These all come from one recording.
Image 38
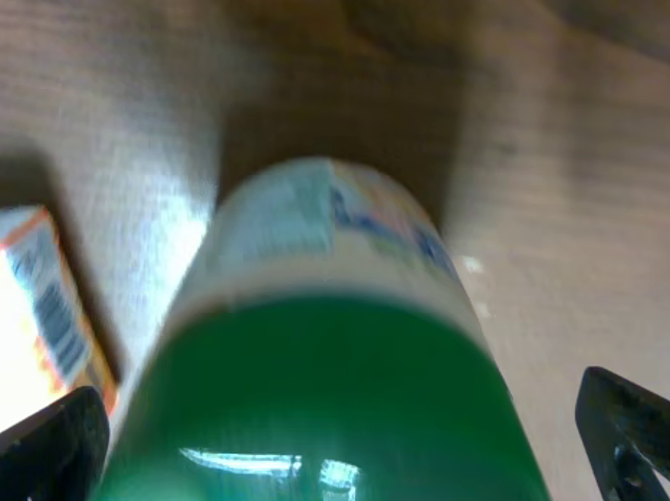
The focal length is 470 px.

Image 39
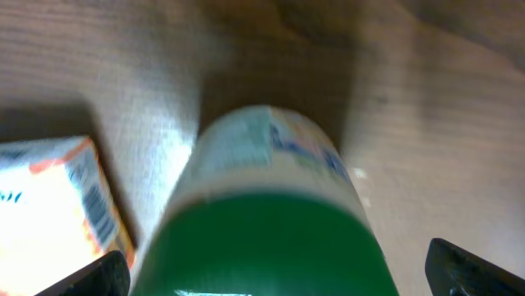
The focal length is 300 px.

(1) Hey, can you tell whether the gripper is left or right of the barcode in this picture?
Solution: right
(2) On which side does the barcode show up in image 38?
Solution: left
